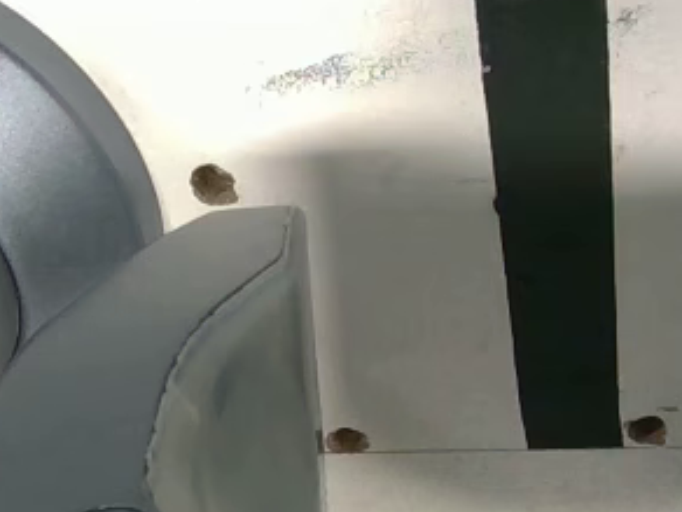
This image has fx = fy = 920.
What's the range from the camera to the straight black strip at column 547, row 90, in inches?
6 in.

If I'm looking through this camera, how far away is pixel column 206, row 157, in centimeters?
17 cm.

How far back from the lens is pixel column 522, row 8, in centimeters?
15 cm.

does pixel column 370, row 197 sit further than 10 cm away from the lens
Yes.

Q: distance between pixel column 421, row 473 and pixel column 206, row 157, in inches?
4 in.

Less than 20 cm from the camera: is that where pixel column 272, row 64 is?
Yes.

